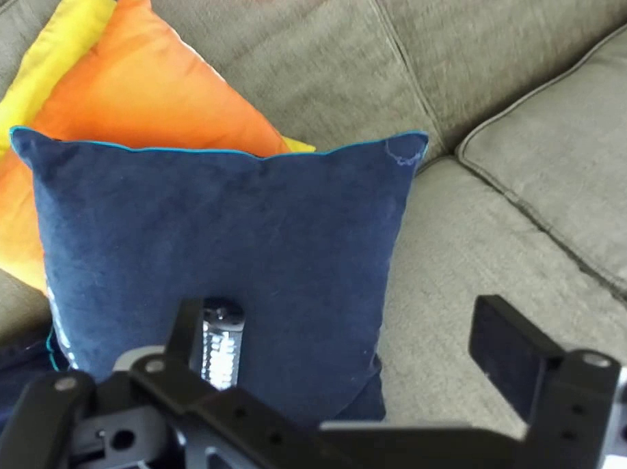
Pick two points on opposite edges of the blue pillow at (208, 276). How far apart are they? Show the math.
True size ≈ 36.5 cm
Edge pixels: (47, 275), (386, 279)
Size in the image = sqrt((386 - 47)^2 + (279 - 275)^2) = 339 px
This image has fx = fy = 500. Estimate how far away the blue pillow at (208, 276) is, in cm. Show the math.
Depth = focal length * true size / size in the image = 500 * 36.5 / 339 = 53.8 cm
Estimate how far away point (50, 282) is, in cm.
54.2
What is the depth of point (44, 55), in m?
0.63
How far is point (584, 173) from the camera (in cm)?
68.6
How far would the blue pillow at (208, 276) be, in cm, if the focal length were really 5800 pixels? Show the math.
Depth = focal length * true size / size in the image = 5800 * 36.5 / 339 = 624.5 cm
